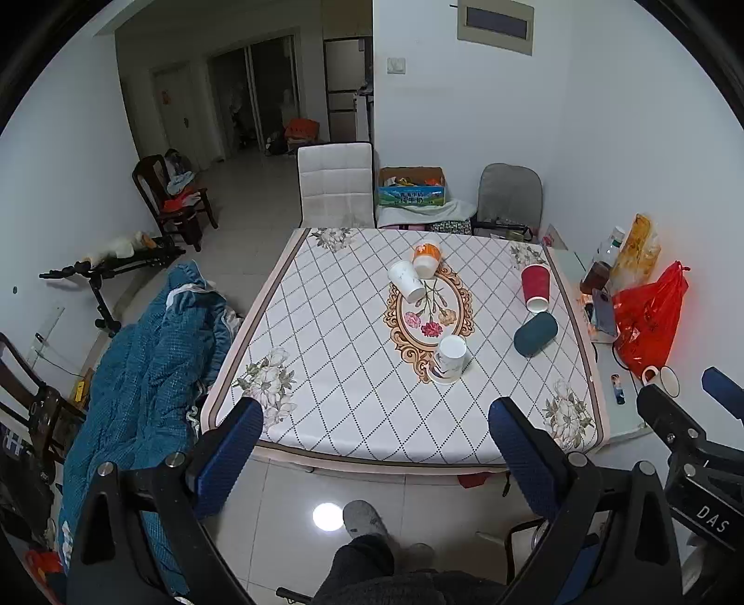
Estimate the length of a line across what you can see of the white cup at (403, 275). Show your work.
Physical size ≈ 10.7 cm
Opposite edges: (395, 262), (419, 299)
Size in the image = √((419 - 395)² + (299 - 262)²) = 44 px
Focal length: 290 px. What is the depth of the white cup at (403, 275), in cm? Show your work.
Depth = focal length · physical size / size in the image = 290 · 10.7 / 44 = 70.5 cm
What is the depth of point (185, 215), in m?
1.89
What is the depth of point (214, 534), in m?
0.80
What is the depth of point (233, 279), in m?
1.87
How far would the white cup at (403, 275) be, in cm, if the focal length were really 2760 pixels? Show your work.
Depth = focal length · physical size / size in the image = 2760 · 10.7 / 44 = 671.2 cm
